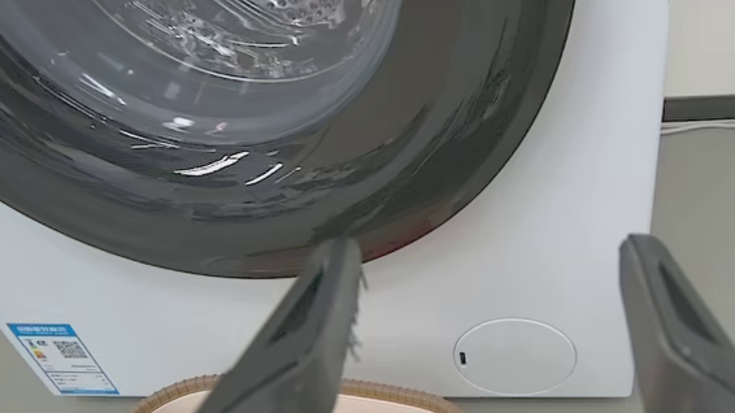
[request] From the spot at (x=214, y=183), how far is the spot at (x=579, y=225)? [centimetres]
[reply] Approx. 29.9 cm
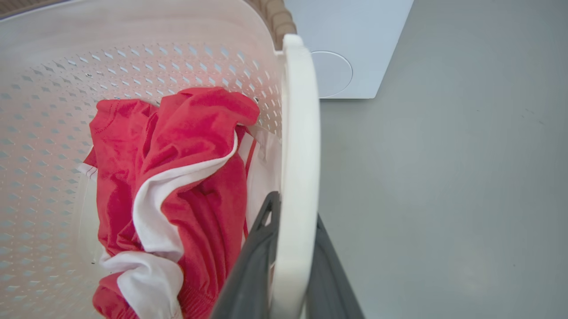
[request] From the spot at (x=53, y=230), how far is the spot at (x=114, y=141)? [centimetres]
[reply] Approx. 10.6 cm
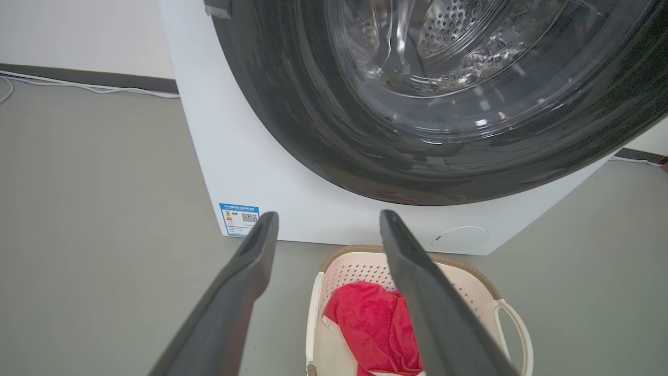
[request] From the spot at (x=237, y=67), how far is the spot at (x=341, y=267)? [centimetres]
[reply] Approx. 36.5 cm
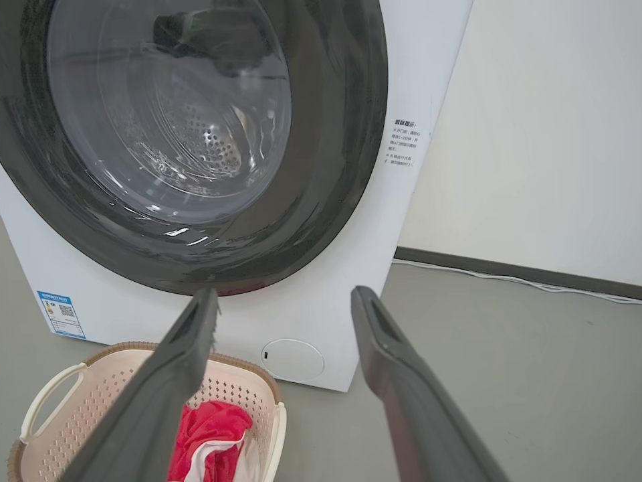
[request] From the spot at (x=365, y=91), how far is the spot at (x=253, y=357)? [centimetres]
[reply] Approx. 51.4 cm
